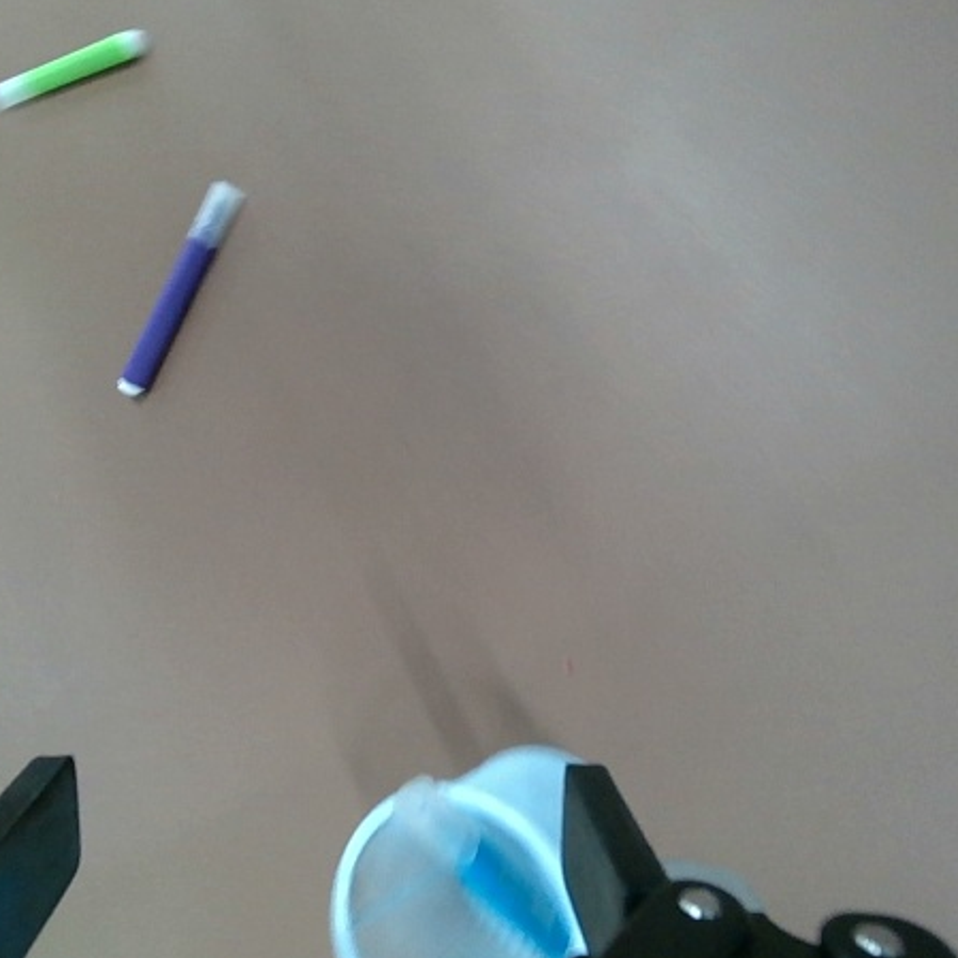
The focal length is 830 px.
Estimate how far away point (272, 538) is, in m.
0.430
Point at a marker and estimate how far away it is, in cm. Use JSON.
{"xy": [222, 199], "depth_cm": 46.5}
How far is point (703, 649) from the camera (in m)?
0.328
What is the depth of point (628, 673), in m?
0.340
